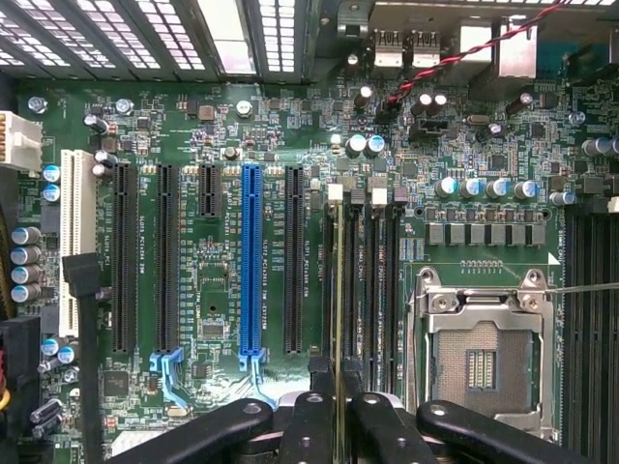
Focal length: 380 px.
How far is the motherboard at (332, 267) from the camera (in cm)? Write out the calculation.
Physical size ≈ 26.9 cm
Opposite edges: (21, 273), (563, 264)
Size in pixels = sqrt((563 - 21)^2 + (273 - 264)^2) = 542 px
Distance = focal length * physical size / size in pixels = 380 * 26.9 / 542 = 18.9 cm
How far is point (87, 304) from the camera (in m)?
0.172
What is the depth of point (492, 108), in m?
0.195
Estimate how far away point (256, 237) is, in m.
0.182
